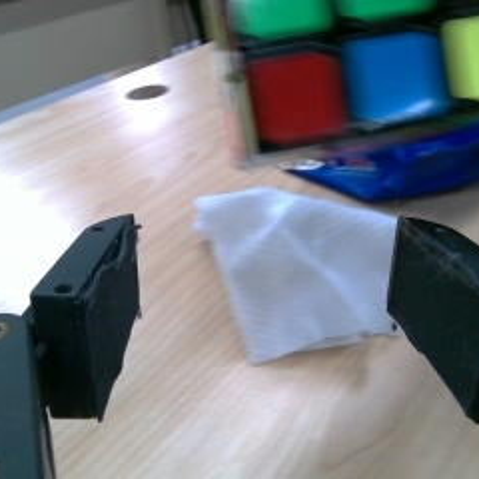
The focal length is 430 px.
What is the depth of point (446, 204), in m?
0.271
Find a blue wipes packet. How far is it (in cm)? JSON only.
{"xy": [440, 162], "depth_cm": 25.5}
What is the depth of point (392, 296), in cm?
10.7
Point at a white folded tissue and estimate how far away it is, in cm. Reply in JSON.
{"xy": [298, 270], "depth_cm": 23.8}
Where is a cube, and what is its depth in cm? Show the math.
Pixel: (386, 68)
Opposite edges: (346, 84), (444, 71)
Apparent size = sqrt((444 - 346)**2 + (84 - 71)**2) = 99 px
True size ~ 2.3 cm
Distance from the camera = focal length * true size / apparent size = 430 * 2.3 / 99 = 10.0 cm
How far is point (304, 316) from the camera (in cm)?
21.3
